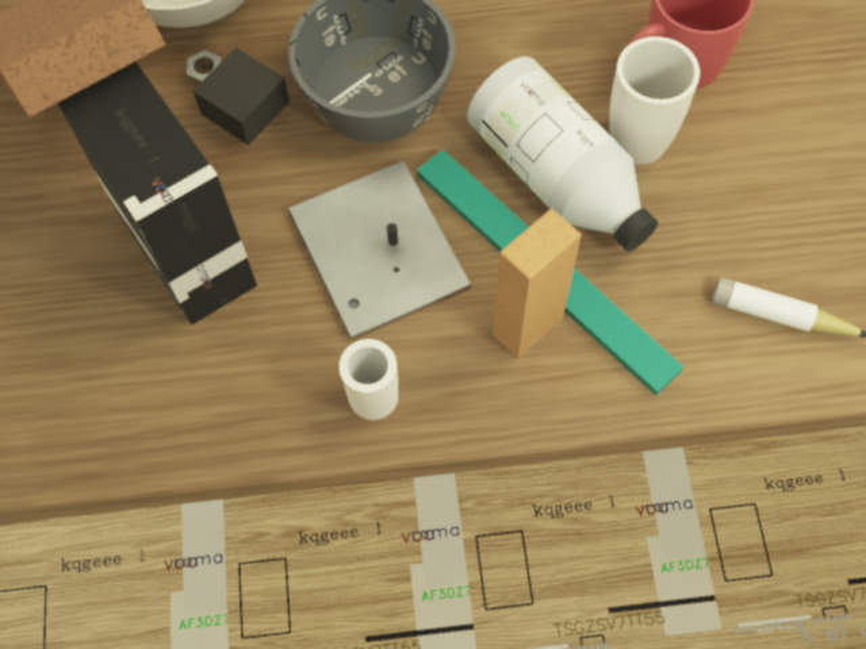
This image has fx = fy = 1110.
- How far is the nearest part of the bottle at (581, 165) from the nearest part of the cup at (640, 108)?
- 10 mm
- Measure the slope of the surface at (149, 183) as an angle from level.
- 0 deg
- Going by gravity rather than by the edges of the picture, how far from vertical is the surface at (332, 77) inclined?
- 90 deg
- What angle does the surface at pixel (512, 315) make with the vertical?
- 0 deg
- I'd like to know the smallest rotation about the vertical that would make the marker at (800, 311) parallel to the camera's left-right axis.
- 19 deg
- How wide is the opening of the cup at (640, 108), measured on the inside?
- 50 mm
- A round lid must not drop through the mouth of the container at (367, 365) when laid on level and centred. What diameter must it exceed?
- 26 mm
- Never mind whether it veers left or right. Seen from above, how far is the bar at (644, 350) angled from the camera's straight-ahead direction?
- 41 deg
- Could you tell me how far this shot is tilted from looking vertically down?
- 24 deg
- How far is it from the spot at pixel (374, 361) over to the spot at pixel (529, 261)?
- 138 mm
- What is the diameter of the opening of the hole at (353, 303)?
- 8 mm
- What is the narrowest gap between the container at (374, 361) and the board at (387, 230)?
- 27 mm
